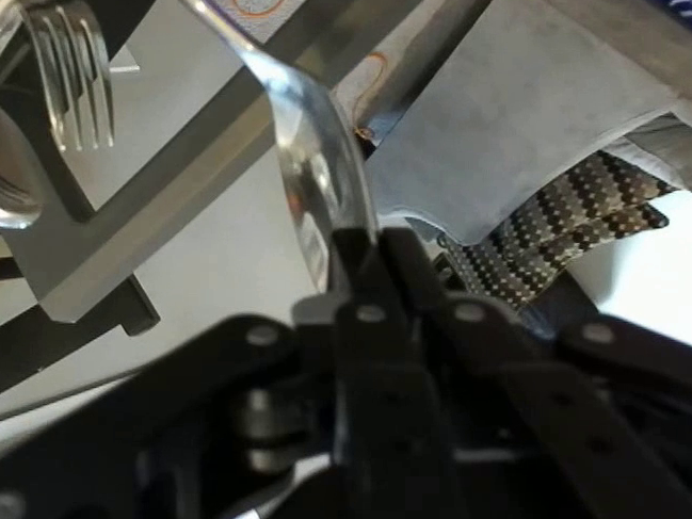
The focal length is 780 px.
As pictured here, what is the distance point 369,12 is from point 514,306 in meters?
2.282

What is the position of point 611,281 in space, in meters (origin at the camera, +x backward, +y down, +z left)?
(-3.903, 0.098, -1.230)

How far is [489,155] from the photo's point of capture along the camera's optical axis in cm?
221.1

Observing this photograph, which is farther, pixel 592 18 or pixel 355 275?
pixel 592 18

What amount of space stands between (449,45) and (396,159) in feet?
1.272

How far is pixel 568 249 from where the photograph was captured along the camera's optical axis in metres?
2.228

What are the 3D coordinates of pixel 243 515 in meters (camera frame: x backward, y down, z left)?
(-0.120, 0.039, 0.016)

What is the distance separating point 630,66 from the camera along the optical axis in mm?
1903

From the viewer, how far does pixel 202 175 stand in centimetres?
21.5

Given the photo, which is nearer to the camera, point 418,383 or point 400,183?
point 418,383

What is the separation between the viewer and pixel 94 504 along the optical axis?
8.6cm

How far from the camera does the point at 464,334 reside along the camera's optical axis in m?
0.127

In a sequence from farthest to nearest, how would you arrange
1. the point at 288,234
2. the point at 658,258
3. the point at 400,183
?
the point at 658,258, the point at 400,183, the point at 288,234

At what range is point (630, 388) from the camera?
0.121m

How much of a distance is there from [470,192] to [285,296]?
1317 millimetres

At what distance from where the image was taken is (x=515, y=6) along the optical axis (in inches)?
81.33

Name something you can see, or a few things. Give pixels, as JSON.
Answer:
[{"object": "spoon", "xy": [310, 107]}]

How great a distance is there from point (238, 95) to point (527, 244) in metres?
2.090
